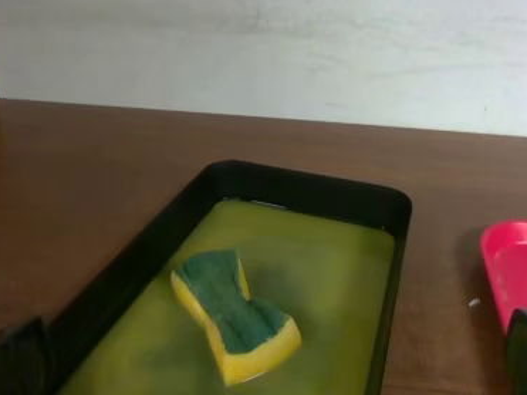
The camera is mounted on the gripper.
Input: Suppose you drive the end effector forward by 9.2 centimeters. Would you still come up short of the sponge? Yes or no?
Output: yes
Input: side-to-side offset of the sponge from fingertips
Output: left: 1.6 centimeters
